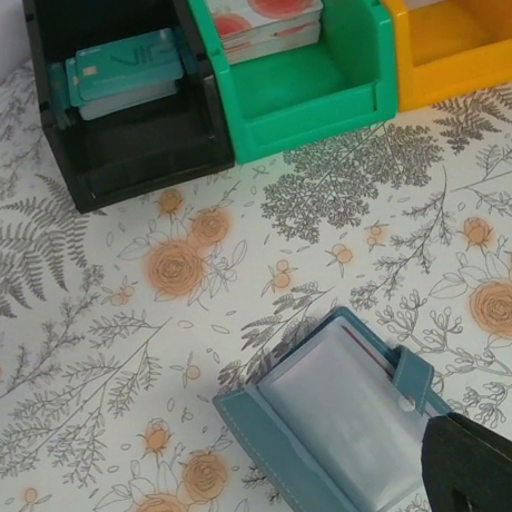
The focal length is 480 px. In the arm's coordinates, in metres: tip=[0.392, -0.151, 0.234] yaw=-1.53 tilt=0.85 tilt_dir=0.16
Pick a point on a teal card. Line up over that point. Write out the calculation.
Teal card: pixel (122, 69)
Where the gripper would land: (250, 463)
Error right in the image ≈ -0.089 m
Error up in the image ≈ 0.306 m
Image right, in the arm's axes = (cos(yaw), sin(yaw)) = (cos(-1.53), sin(-1.53)) = (0.041, -0.999)
Image up, in the arm's axes = (-sin(yaw), cos(yaw)) = (0.999, 0.041)
Move = error right × image right + error up × image up = -0.089 × (0.041, -0.999) + 0.306 × (0.999, 0.041) = (0.302, 0.101) m
New position = tip + move = (0.392, -0.151) + (0.302, 0.101) = (0.694, -0.050) m
Distance to move = √(0.302² + 0.101²) = 0.318 m
Lined up already (within 0.02 m)? 0.318 ≥ 0.02, so no
